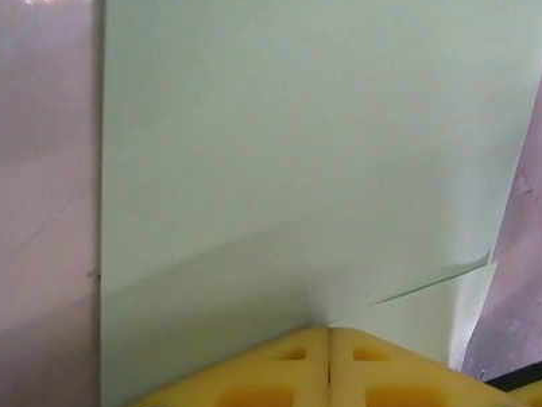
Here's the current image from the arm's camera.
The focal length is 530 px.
<question>Find out if the spot at 196,406 is farther than 4 cm from the camera
(A) Yes
(B) No</question>
<answer>(A) Yes</answer>
<question>Farther one, the spot at 387,22 or the spot at 450,271?
(A) the spot at 387,22
(B) the spot at 450,271</question>
<answer>(B) the spot at 450,271</answer>
<question>Which sits in front relative to the camera, the spot at 266,371 or the spot at 503,89?
(A) the spot at 503,89
(B) the spot at 266,371</question>
<answer>(B) the spot at 266,371</answer>
<question>Which of these is closer to the viewer: the spot at 393,167 or the spot at 85,395?
(A) the spot at 393,167
(B) the spot at 85,395</question>
<answer>(B) the spot at 85,395</answer>
<question>Checking: how far is the paper at 320,76 from the spot at 450,271?
(A) 4.2 cm
(B) 6.9 cm</question>
<answer>(B) 6.9 cm</answer>
<question>So how far away from us is the paper at 320,76 in this picture?
(A) 11.8 cm
(B) 7.5 cm
(C) 18.5 cm</question>
<answer>(B) 7.5 cm</answer>
